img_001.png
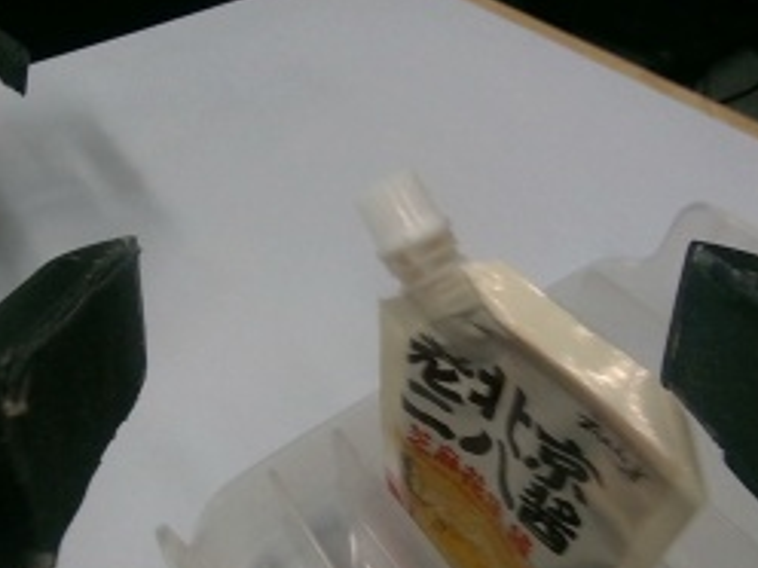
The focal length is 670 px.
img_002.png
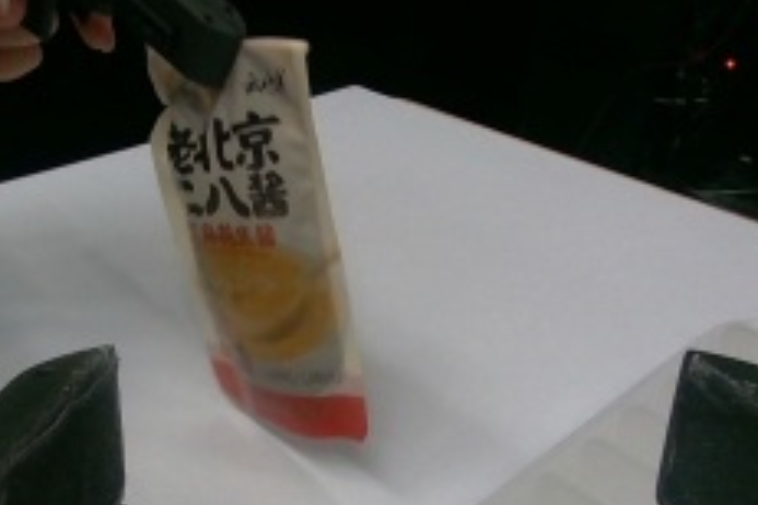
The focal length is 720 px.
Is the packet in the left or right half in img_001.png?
right
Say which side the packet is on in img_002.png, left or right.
left
